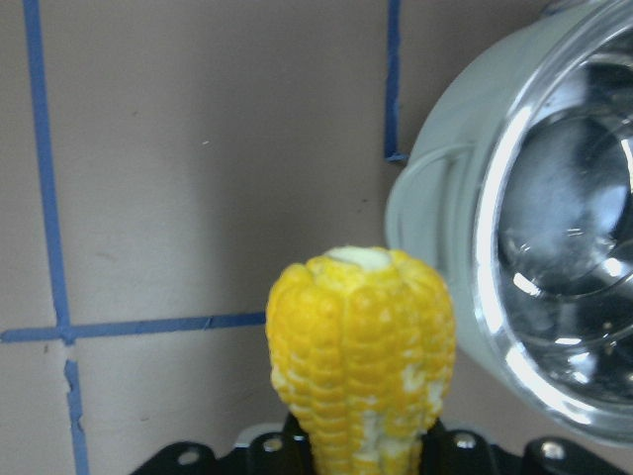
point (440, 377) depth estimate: 12.1 cm.
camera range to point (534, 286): 34.3 cm.
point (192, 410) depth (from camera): 36.4 cm.
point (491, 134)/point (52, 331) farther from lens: Point (52, 331).
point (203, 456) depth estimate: 11.0 cm.
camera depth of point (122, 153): 32.8 cm.
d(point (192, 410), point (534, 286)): 28.2 cm.
